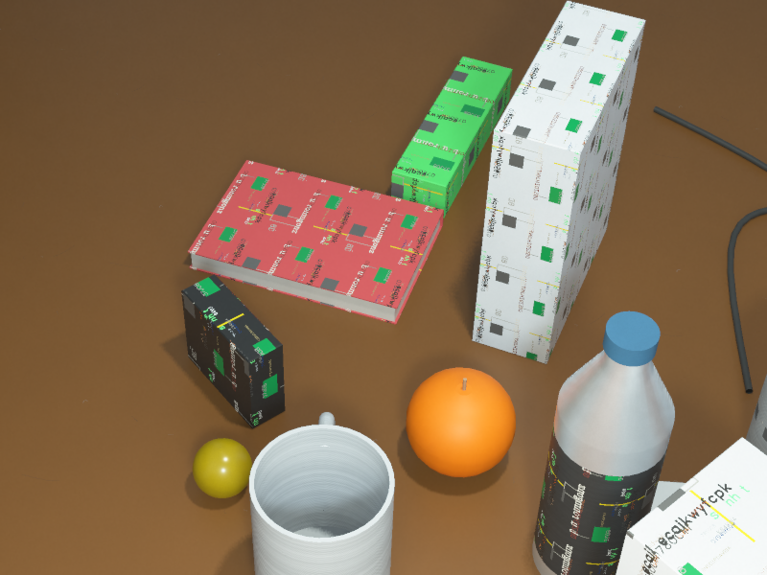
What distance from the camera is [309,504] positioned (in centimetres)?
94.3

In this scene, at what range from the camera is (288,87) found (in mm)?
1297

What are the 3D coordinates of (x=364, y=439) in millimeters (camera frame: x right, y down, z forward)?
(-11, 93, 883)

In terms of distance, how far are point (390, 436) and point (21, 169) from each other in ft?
1.362

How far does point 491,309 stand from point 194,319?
215 millimetres

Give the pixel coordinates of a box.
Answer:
[453, 134]

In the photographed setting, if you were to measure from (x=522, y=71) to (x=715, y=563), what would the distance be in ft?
2.201

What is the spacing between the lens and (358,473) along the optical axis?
91.1cm

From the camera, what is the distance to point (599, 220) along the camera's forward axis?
1.118 meters

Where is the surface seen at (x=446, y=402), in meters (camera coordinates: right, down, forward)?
(0.042, 0.076, 0.957)

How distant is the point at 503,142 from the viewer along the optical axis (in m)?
0.945

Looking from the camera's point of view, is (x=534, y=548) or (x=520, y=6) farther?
(x=520, y=6)

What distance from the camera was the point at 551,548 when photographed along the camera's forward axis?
0.916 m

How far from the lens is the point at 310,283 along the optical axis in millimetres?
1100

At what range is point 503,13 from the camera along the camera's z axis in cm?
138.5

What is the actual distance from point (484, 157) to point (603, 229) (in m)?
0.136

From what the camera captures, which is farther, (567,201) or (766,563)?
(567,201)

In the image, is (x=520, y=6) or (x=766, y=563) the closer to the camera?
(x=766, y=563)

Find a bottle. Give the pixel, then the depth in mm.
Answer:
[604, 452], 827 mm
